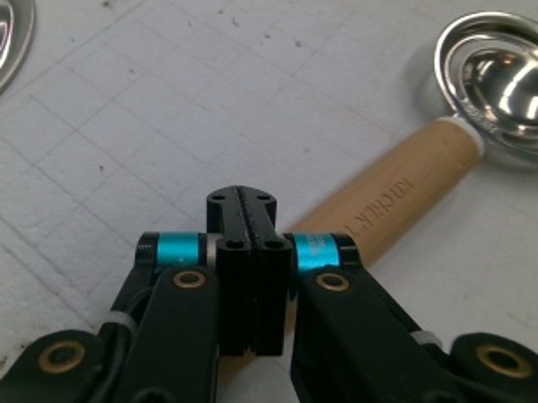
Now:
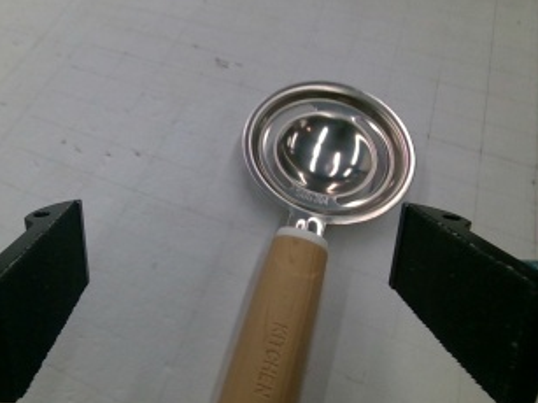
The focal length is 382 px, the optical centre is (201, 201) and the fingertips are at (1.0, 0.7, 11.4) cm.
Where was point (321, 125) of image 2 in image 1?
[522, 63]
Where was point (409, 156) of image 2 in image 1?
out of view
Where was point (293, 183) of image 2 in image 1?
[469, 103]
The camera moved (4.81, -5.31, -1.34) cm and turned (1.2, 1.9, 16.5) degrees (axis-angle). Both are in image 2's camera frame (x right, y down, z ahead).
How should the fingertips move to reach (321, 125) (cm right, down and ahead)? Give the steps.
In image 1: (522, 63)
Lens distortion: small
Without the rotation = (522, 63) rotated by (-1.2, -1.9, -16.5) degrees = (449, -5)
Shift in y = -5 − 125 = -130 px
Pixels from centre = -5 − 201 = -206 px
Depth = (focal length × move down − pixels from centre × move ahead) ÷ shift = (382 × (-5.31) − (-206) × (-1.34)) ÷ (-130) = (-2028.42 − 276.04) ÷ (-130) = -2304.46 ÷ (-130) = 17.7 cm
Right of the camera = (x − centre x) × depth ÷ focal length = (321 − 201) × 17.7 ÷ 382 = 5.6 cm
Down from the camera = (y − centre y) × depth ÷ focal length = (125 − 201) × 17.7 ÷ 382 = -3.5 cm
Offset = (right, down, depth) − fingertips = (5.6, -3.5, 17.7) − (1.0, 0.7, 11.4) = (4.6, -4.2, 6.3) cm
If I closed now, would that point be between the fingertips? no
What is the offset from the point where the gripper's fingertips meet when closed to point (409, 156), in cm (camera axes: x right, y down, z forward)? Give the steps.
In image 1: out of view, so can't triangulate
Depth by eye ≈ 16.5 cm
Right of the camera = (x − centre x) × depth ÷ focal length = (409 − 201) × 16.5 ÷ 382 = 9.0 cm
Down from the camera = (y − centre y) × depth ÷ focal length = (156 − 201) × 16.5 ÷ 382 = -1.9 cm
Offset = (right, down, depth) − fingertips = (9.0, -1.9, 16.5) − (1.0, 0.7, 11.4) = (8.0, -2.6, 5.1) cm
If I closed now, would that point be between the fingertips? no
